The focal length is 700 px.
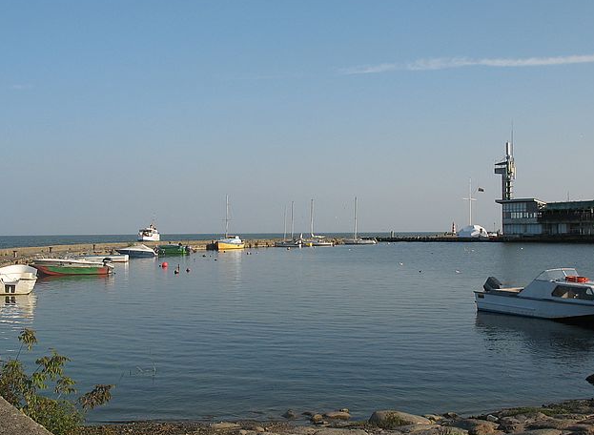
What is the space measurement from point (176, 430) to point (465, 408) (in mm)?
6912

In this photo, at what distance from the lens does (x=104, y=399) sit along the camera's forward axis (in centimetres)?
1170

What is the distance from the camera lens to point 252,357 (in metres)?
21.9

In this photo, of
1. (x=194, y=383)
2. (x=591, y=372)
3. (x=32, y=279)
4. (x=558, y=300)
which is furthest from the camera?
(x=32, y=279)

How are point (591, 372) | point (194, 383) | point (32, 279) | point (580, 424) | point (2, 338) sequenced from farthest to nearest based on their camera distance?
1. point (32, 279)
2. point (2, 338)
3. point (591, 372)
4. point (194, 383)
5. point (580, 424)

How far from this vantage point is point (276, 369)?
19948 mm

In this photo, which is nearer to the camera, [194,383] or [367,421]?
[367,421]

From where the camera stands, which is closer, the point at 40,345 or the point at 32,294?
the point at 40,345

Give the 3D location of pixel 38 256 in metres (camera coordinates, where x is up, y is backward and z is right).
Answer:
(-3.78, -68.60, -25.11)

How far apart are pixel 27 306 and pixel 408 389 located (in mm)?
25890

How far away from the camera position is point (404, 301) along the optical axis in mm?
40189

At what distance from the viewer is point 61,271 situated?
2326 inches

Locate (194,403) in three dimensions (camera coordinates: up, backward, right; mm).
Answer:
(-4245, -15940, -2333)

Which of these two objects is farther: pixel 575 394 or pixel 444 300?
pixel 444 300

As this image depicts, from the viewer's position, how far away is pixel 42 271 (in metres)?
58.6

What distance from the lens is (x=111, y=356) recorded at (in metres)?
22.2

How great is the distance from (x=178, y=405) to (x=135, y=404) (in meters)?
0.94

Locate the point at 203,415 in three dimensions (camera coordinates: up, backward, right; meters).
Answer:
(-4.23, -14.87, -2.00)

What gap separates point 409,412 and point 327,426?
280 cm

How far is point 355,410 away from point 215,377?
4.80m

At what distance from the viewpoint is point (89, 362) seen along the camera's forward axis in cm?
2096

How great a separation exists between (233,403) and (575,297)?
70.9 ft

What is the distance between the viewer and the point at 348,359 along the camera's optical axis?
857 inches
